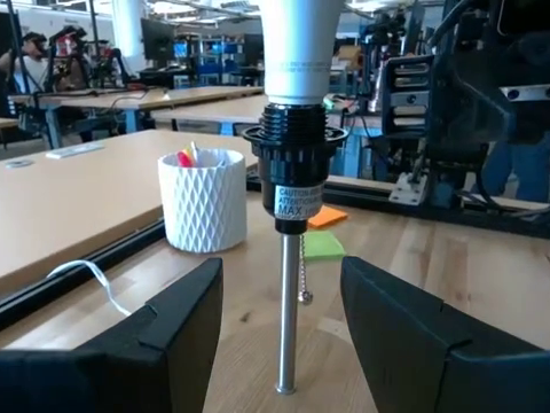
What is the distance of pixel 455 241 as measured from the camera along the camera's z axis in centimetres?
54.9

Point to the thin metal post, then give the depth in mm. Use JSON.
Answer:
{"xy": [285, 310], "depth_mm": 234}

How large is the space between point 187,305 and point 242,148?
46.18 inches

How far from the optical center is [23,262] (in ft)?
1.673

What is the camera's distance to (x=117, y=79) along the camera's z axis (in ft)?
11.731

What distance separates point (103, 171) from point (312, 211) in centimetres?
91.2

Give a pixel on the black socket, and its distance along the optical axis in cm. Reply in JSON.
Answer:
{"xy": [296, 166], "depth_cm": 18.6}

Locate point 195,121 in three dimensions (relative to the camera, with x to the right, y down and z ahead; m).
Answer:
(-0.466, -0.497, 2.144)

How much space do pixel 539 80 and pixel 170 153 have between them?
1076 mm

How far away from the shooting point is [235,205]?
1.634ft

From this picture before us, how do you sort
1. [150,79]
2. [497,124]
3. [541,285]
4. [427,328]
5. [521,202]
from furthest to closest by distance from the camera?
1. [150,79]
2. [521,202]
3. [541,285]
4. [497,124]
5. [427,328]

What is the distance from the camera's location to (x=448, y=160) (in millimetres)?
593

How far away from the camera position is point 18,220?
0.647 m

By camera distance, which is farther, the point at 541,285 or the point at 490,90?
the point at 541,285

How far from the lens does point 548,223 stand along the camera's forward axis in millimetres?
558

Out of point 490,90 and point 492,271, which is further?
point 492,271

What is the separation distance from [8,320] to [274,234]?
1.132 ft

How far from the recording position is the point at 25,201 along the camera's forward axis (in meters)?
0.747

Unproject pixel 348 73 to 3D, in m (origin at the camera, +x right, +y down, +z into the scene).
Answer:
(0.885, -1.598, 4.548)
